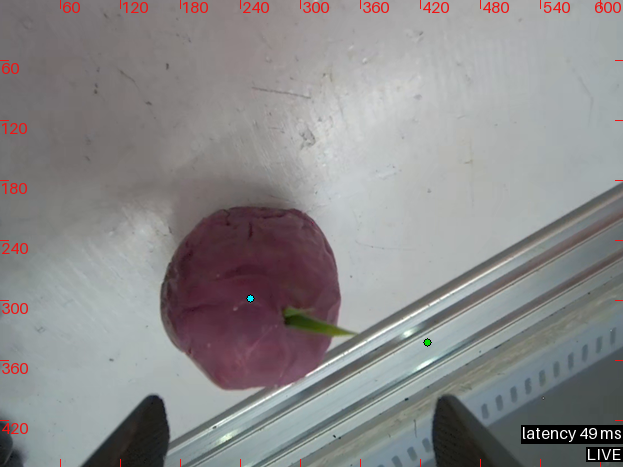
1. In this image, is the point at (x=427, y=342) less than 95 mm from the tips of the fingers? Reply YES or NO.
NO
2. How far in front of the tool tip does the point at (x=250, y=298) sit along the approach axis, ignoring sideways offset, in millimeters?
19
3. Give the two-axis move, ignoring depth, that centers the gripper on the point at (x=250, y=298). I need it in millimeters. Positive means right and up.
[-12, +21]
